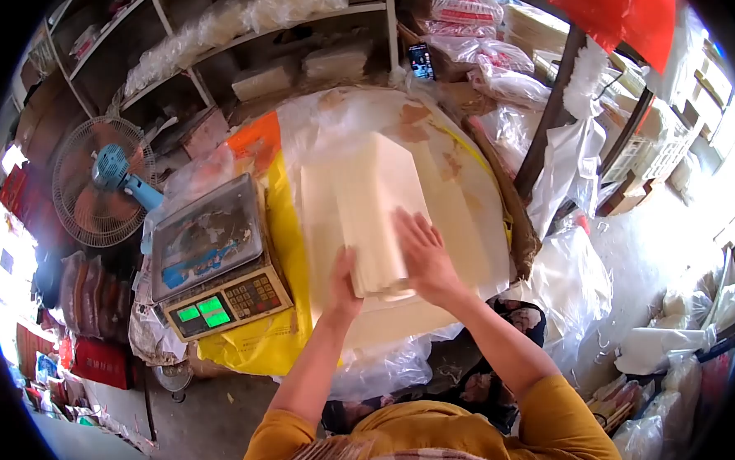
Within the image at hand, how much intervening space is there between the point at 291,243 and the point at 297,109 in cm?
49.3

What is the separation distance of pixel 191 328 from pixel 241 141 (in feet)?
2.051

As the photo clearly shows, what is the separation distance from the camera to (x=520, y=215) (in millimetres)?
458

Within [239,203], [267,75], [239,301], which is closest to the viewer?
[239,301]

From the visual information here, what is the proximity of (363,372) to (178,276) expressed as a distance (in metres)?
0.450

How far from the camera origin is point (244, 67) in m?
0.970

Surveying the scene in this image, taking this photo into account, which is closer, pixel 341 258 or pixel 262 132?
pixel 341 258

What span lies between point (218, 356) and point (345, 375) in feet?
0.958

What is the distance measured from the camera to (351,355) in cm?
45.2

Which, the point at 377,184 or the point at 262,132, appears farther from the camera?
the point at 262,132

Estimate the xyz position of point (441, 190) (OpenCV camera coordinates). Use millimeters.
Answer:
(168, -88, 555)

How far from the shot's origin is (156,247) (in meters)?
0.481

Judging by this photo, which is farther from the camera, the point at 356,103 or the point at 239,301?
the point at 356,103

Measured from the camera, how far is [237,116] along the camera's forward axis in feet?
3.043

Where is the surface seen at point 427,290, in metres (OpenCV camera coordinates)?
(0.076, 0.077, 0.311)

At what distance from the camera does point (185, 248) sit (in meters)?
0.483

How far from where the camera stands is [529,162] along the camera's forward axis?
45.4 cm

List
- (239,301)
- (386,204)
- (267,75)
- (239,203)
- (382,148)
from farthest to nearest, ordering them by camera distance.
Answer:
(267,75) → (239,203) → (239,301) → (382,148) → (386,204)

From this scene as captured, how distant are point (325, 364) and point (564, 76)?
23.50 inches

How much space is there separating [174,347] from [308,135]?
0.720 meters

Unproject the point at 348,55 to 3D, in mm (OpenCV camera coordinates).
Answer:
(-82, -726, 883)

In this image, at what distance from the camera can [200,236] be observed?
493 mm

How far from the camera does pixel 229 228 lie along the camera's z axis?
1.611 ft
